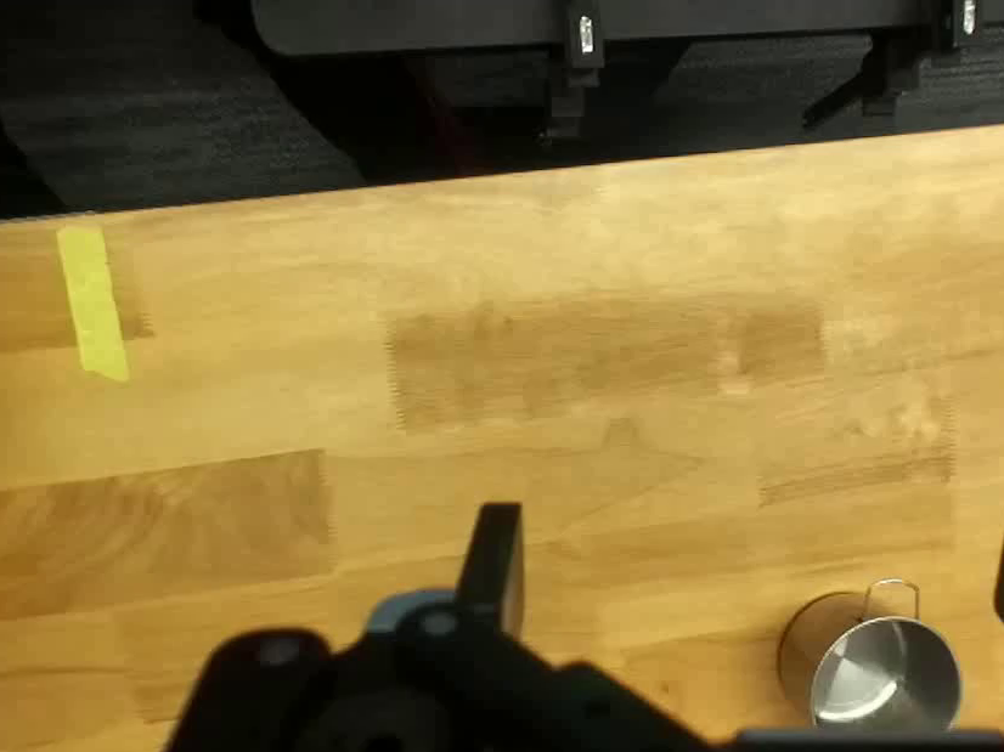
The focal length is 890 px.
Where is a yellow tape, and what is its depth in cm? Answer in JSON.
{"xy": [94, 303], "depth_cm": 51.5}
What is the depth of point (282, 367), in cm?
53.0
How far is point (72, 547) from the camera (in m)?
0.528
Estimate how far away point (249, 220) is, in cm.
52.0
